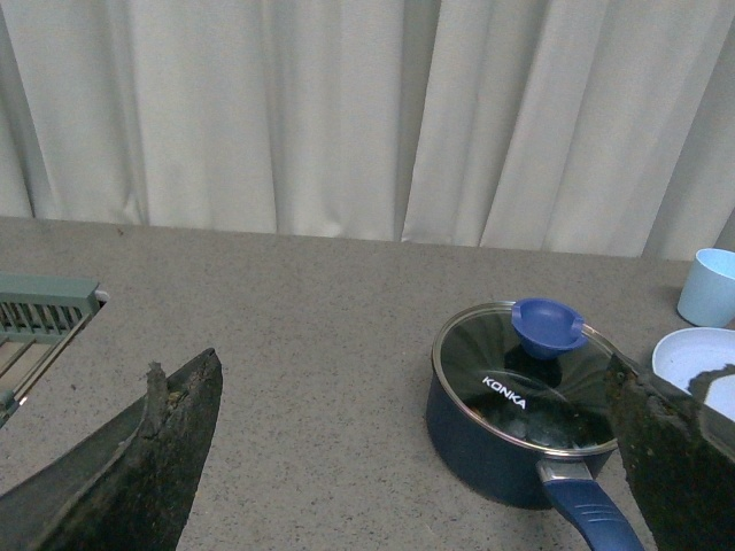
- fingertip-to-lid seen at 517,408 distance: 0.268 metres
